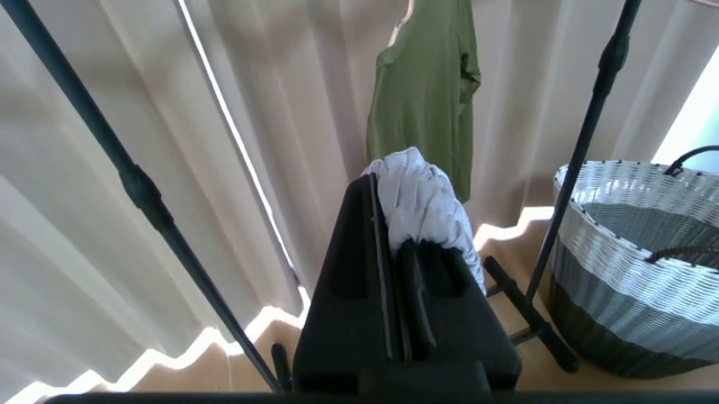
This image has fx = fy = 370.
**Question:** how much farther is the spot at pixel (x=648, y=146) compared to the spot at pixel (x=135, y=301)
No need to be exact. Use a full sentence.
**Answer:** With the spot at pixel (x=135, y=301) set to zero depth, the spot at pixel (x=648, y=146) sits at 25 centimetres.

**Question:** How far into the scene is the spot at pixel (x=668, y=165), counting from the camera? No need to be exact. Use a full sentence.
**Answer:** The z-distance from the camera to the spot at pixel (x=668, y=165) is 87 centimetres.

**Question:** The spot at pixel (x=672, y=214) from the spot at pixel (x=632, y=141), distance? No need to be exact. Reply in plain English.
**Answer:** Straight-line distance, the spot at pixel (x=672, y=214) to the spot at pixel (x=632, y=141): 33 centimetres.

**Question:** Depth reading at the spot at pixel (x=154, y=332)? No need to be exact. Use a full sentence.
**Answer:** Along the camera's viewing axis, the spot at pixel (x=154, y=332) is 102 centimetres out.

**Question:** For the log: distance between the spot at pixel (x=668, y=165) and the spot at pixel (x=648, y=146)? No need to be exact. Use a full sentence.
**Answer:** The spot at pixel (x=648, y=146) lies at a distance from the spot at pixel (x=668, y=165) of about 38 centimetres.

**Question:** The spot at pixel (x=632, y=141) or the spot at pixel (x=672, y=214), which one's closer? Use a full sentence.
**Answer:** Between the spot at pixel (x=632, y=141) and the spot at pixel (x=672, y=214), the nearer to the camera turns out to be the spot at pixel (x=672, y=214).

